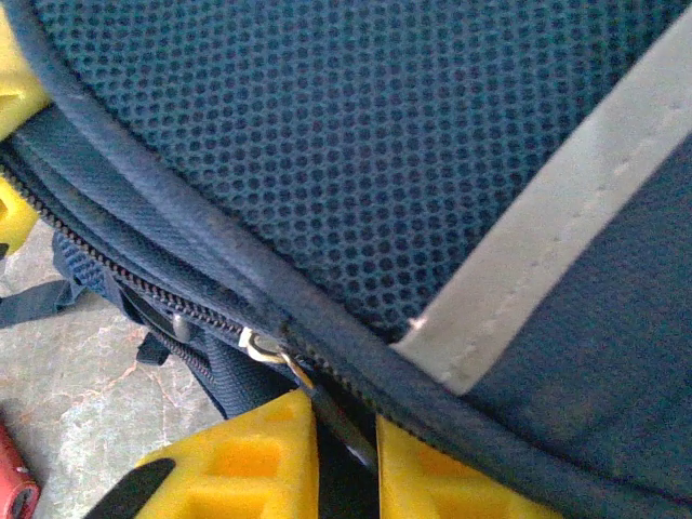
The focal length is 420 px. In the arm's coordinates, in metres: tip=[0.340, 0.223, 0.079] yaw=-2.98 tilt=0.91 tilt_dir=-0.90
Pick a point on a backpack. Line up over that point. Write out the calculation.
Backpack: pixel (416, 205)
Going straight down, the gripper lands at: (352, 414)
Error right in the image ≈ 0.031 m
Error up in the image ≈ 0.032 m
Image right, in the arm's axes = (cos(yaw), sin(yaw)) = (cos(-2.98), sin(-2.98)) = (-0.987, -0.161)
Image up, in the arm's axes = (-sin(yaw), cos(yaw)) = (0.161, -0.987)
Move = error right × image right + error up × image up = 0.031 × (-0.987, -0.161) + 0.032 × (0.161, -0.987) = (-0.025, -0.037) m
Goal = tip + move = (0.340, 0.223) + (-0.025, -0.037) = (0.315, 0.186) m
Distance to move = √((-0.025)² + (-0.037)²) = 0.045 m
Already lined up (within 0.02 m)? 0.045 ≥ 0.02, so no
